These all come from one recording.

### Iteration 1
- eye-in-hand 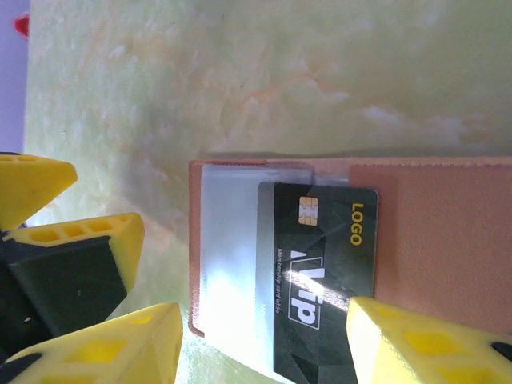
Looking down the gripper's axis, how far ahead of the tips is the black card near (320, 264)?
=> 0.032 m
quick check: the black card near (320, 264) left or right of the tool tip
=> Right
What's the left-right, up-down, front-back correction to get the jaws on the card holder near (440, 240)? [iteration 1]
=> Right by 0.057 m, up by 0.016 m and forward by 0.015 m

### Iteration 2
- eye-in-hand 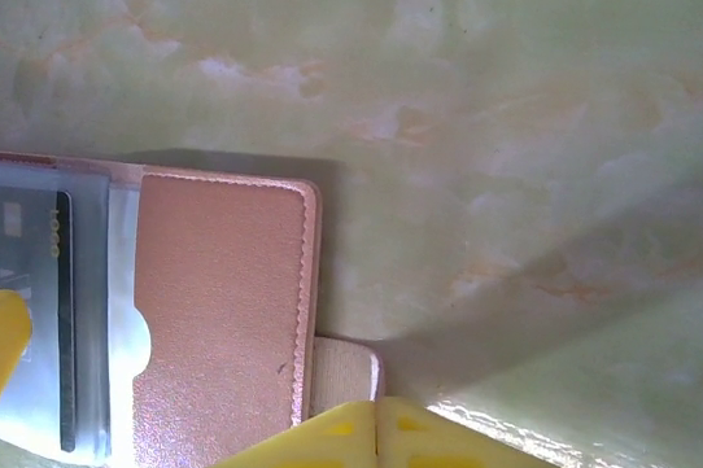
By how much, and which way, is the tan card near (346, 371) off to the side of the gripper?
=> Left by 0.007 m

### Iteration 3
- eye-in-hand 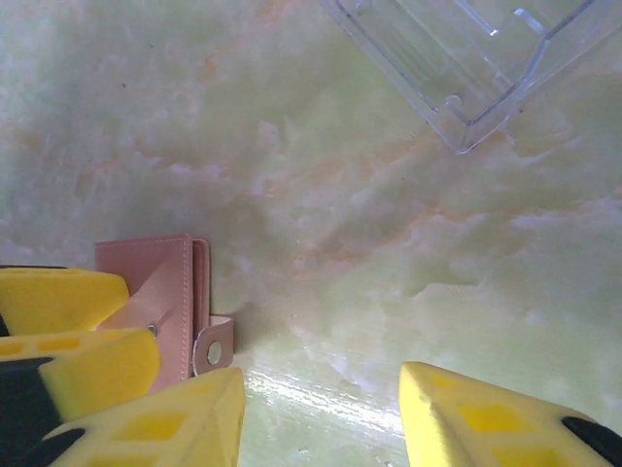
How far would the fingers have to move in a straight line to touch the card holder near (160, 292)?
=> 0.145 m
